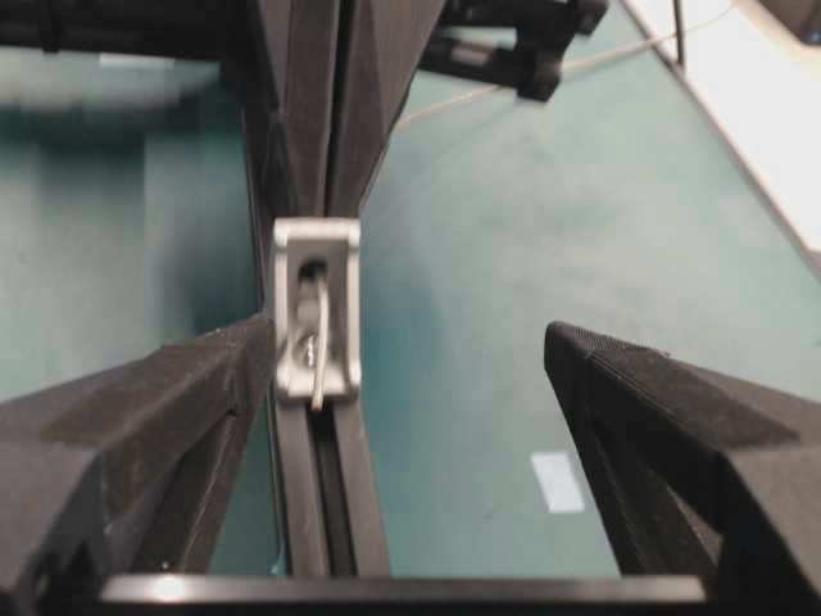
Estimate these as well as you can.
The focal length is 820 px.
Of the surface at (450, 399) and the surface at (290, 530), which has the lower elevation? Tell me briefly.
It's the surface at (450, 399).
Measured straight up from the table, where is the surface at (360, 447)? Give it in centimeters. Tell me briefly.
Its height is 3.6 cm.
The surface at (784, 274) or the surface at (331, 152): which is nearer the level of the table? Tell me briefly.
The surface at (784, 274) is lower.
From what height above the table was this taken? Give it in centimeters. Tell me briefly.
The camera is at 18.2 cm.
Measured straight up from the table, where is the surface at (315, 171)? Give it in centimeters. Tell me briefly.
It's 6.8 cm up.
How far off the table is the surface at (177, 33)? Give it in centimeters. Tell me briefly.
Its height is 3.0 cm.
